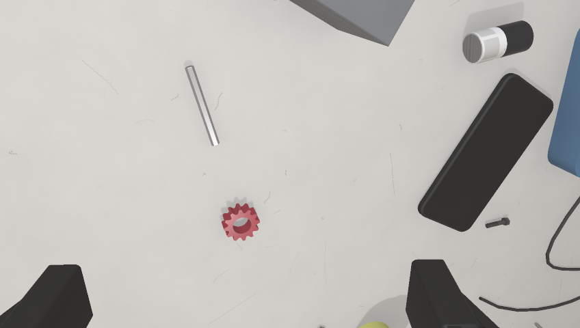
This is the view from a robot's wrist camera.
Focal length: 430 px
If I'm looking through this camera, how far away is the gear located at x=242, y=229?
A) 103 millimetres
B) 686 millimetres
C) 365 millimetres
D) 194 millimetres
Answer: C) 365 millimetres
In this picture, how far from the camera is the bolt located at x=498, y=223?
A) 465 millimetres
B) 133 millimetres
C) 249 millimetres
D) 71 millimetres
Answer: A) 465 millimetres
Estimate how far from the lens the battery located at x=497, y=42 is.
A) 344 millimetres
B) 213 millimetres
Answer: A) 344 millimetres
In this picture, how far from the camera is the phone located at x=486, y=153?
A) 414 millimetres
B) 256 millimetres
C) 158 millimetres
D) 98 millimetres
Answer: A) 414 millimetres
I need to know which is nearer the camera, point x=577, y=197 or point x=296, y=227.
A) point x=296, y=227
B) point x=577, y=197
Answer: A) point x=296, y=227
Looking at this photo, is point x=504, y=193 or point x=330, y=21 farther from where the picture was taken?
A) point x=330, y=21
B) point x=504, y=193
Answer: B) point x=504, y=193
In this picture, how far from the camera is point x=518, y=146?
A) 705 millimetres
B) 423 millimetres
Answer: B) 423 millimetres
the depth at point x=42, y=69?
A) 577 millimetres
B) 274 millimetres
C) 189 millimetres
D) 397 millimetres
Answer: B) 274 millimetres
